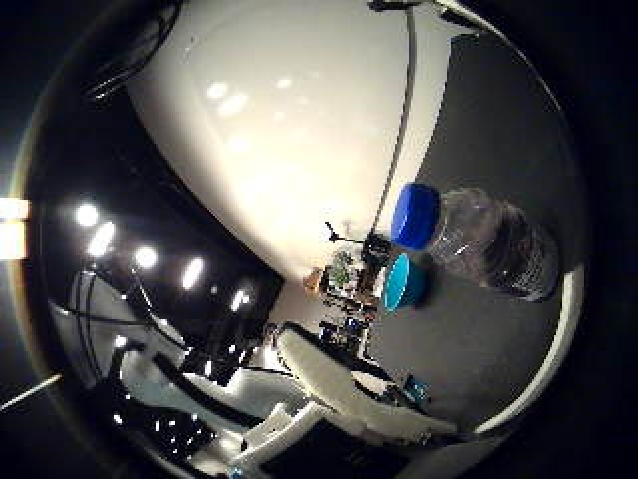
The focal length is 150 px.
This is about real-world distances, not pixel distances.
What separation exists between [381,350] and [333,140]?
1.056m

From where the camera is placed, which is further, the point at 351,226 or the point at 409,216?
the point at 351,226

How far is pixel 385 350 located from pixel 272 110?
4.272 feet

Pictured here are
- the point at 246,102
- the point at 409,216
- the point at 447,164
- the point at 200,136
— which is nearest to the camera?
the point at 409,216

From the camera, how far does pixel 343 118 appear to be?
2.167ft

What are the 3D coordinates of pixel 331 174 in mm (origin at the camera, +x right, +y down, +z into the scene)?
(104, -433, 1029)

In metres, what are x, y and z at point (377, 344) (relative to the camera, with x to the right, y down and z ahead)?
(0.265, 0.471, 0.558)

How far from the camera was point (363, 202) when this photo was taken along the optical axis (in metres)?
1.142

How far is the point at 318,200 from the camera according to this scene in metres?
1.335

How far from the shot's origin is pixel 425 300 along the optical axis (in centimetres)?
33.8

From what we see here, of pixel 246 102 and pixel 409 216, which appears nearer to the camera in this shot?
pixel 409 216

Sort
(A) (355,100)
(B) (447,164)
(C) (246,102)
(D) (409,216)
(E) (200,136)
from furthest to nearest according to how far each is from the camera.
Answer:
(E) (200,136) > (C) (246,102) > (A) (355,100) > (B) (447,164) > (D) (409,216)

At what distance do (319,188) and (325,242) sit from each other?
896 mm

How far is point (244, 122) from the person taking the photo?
85.5 centimetres

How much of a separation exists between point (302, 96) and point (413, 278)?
928 millimetres

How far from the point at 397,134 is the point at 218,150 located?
148.3 centimetres

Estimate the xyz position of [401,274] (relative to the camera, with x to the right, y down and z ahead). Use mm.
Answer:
(291, 130, 481)

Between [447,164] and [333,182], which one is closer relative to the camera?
[447,164]

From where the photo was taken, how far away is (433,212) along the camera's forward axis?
0.069 m

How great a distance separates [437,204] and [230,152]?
1566mm

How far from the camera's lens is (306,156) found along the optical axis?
97.3cm

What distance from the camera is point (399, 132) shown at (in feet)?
2.026

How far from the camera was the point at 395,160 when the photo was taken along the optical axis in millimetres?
758
